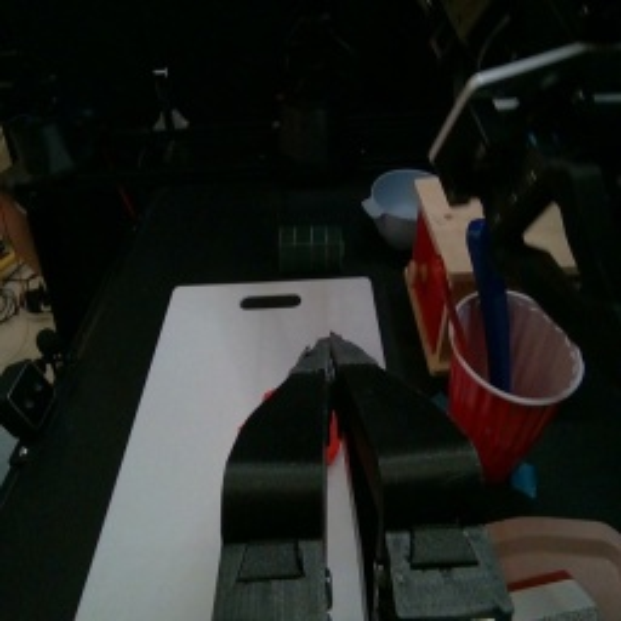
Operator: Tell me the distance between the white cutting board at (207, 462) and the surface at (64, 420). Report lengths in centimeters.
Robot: Approximately 16.9cm.
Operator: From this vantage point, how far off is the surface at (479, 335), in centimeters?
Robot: Approximately 35.5cm.
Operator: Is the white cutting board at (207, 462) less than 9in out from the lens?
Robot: No.
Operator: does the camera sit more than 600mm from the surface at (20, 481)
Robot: No.
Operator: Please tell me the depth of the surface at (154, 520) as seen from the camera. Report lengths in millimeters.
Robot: Approximately 338mm.
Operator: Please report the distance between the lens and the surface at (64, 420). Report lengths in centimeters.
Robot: Approximately 40.7cm.
